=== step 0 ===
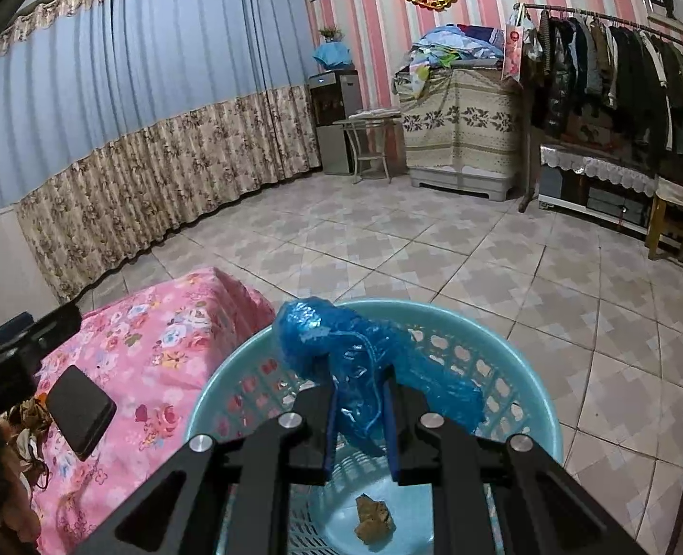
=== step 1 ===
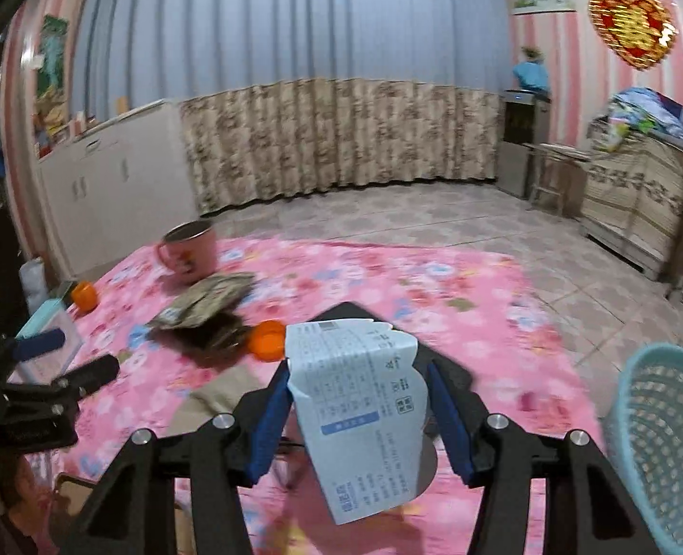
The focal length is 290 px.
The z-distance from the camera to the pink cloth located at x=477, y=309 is 29.3 cm.
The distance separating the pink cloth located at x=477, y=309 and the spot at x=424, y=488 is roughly 23.0 cm.
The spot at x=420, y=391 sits 11.2 cm from the camera.
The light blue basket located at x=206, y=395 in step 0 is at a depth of 19.5 cm.
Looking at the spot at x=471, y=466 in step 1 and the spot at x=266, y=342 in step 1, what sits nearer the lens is the spot at x=471, y=466 in step 1.
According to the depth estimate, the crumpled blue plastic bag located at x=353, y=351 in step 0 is 10.4 cm from the camera.
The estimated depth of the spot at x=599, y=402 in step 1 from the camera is 58.5 cm.
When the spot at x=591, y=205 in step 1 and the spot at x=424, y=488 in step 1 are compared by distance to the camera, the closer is the spot at x=424, y=488 in step 1.
